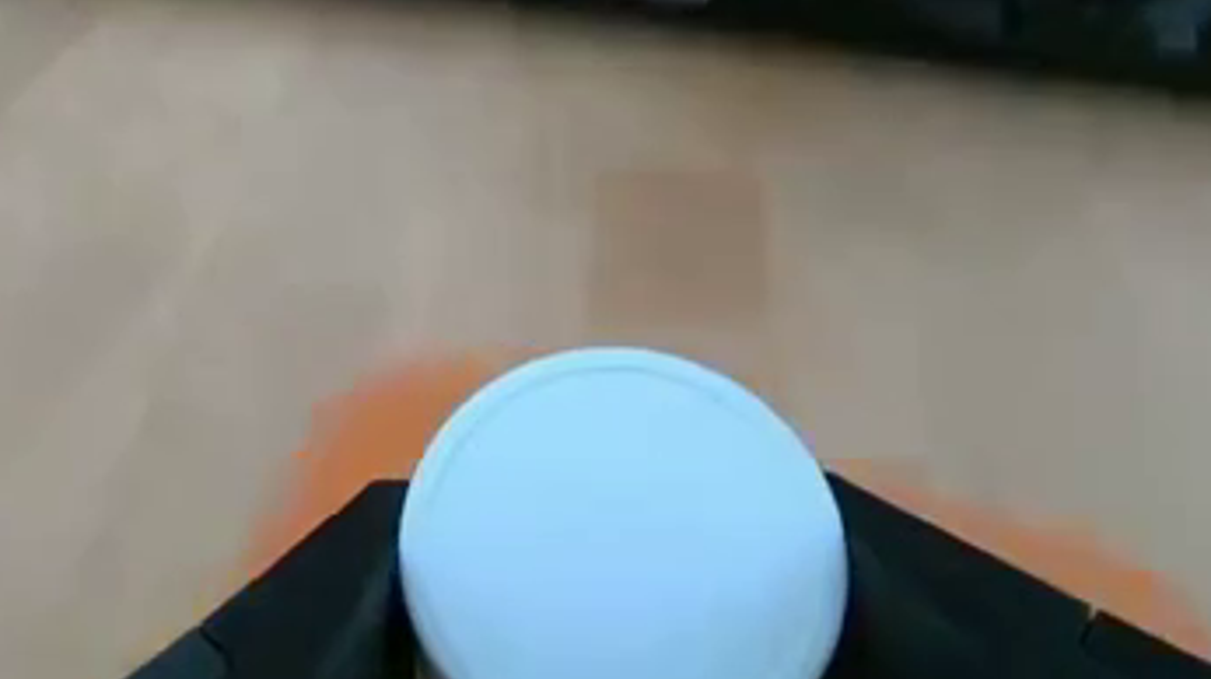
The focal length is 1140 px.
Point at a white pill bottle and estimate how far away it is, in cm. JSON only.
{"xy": [624, 533], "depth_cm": 9.4}
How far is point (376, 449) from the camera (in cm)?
24.6
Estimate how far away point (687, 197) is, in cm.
31.2
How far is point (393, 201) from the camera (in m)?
0.302
